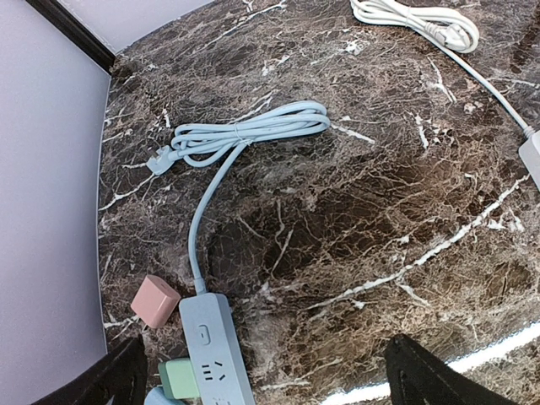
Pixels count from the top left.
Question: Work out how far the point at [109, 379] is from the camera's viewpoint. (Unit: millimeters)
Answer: 64 mm

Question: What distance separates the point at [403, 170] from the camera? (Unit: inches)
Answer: 10.1 in

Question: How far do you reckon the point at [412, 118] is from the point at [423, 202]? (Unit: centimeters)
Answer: 9.2 cm

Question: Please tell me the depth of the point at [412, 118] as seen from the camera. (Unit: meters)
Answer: 0.269 m

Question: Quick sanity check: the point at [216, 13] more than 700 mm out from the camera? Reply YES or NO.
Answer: NO

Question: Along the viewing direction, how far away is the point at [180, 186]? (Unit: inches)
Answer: 13.1 in

